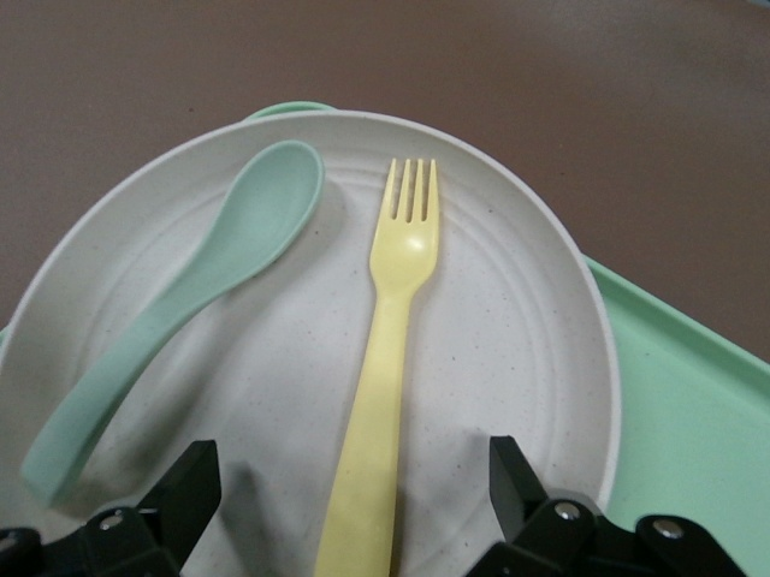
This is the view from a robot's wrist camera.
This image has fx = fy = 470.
| camera depth of the spoon located at (273, 195) | 17.2 cm |
| Image-frame vertical shift to point the jaws at the fork located at (356, 537) | down |
| the spoon located at (273, 195) offset from gripper (L/R) | 3.1 cm to the left |
| L/R of the plate located at (511, 354) w.r.t. gripper | right |
| Cam view up-or-down from the gripper axis for the spoon located at (273, 195) | up |
| the plate located at (511, 354) vertical offset from gripper line, gripper frame | 3.8 cm up |
| sensor-to-plate located at (511, 354) distance | 15.9 cm |
